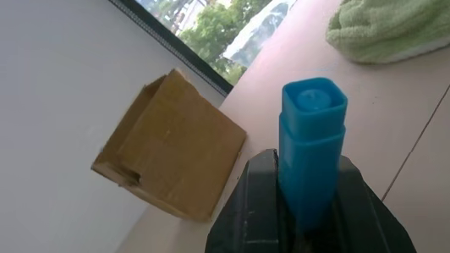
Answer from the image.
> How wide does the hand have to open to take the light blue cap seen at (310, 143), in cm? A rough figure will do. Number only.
1
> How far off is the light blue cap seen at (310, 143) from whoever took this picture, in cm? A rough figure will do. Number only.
6
